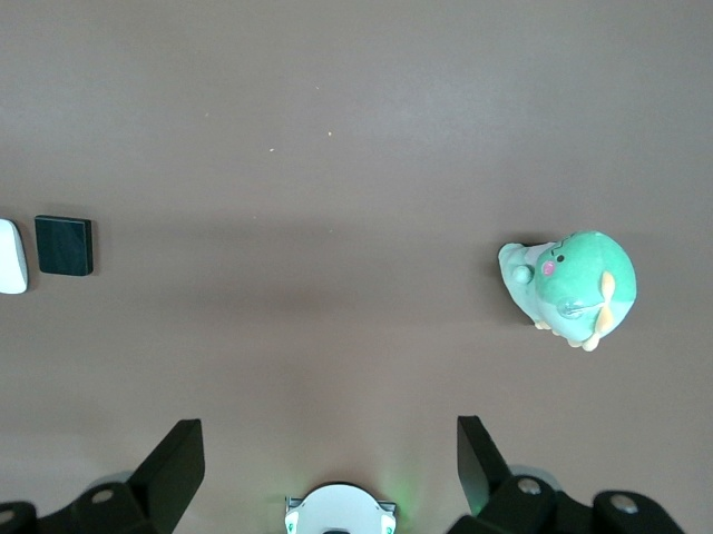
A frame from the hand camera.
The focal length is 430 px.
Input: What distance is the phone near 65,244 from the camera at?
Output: About 617 millimetres.
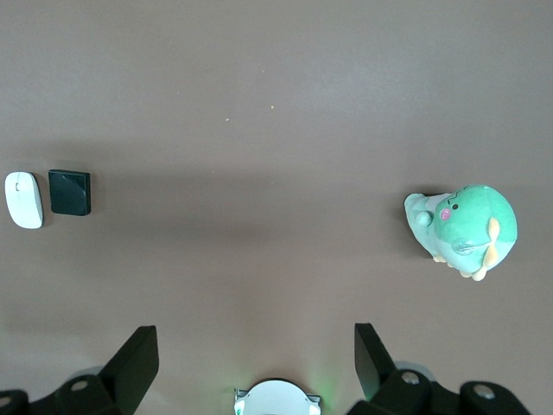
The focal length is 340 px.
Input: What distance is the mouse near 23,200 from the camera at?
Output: About 640 millimetres.
